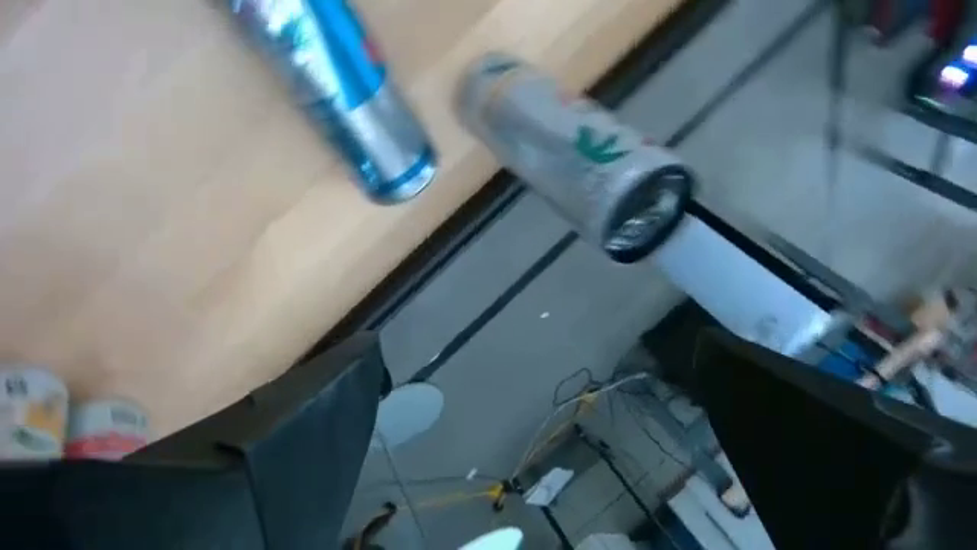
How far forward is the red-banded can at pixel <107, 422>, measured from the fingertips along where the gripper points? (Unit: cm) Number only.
16.5

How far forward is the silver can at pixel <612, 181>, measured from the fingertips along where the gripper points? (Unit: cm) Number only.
12.9

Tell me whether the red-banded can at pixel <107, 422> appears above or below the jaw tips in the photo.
below

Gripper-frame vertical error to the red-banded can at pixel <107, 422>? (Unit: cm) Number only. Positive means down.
14.4

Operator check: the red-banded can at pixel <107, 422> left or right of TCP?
left

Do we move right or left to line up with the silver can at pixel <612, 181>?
right

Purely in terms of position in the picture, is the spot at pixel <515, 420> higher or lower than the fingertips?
lower

